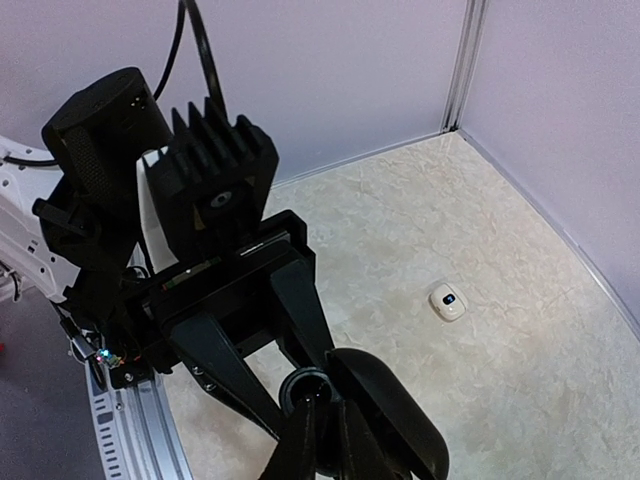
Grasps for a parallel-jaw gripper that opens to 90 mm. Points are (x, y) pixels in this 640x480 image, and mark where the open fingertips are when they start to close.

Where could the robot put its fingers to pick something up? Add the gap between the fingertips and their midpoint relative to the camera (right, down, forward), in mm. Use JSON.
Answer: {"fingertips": [[425, 291], [467, 318]], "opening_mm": 74, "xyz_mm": [180, 95, 461]}

